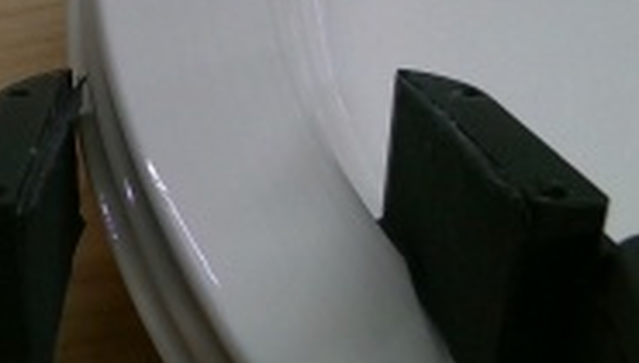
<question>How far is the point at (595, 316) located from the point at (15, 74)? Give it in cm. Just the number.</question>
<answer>11.1</answer>
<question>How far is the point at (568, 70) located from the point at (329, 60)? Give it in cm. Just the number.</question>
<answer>6.1</answer>
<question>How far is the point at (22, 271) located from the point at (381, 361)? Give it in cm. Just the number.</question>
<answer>3.7</answer>
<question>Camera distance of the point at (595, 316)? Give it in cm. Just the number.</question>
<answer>7.2</answer>
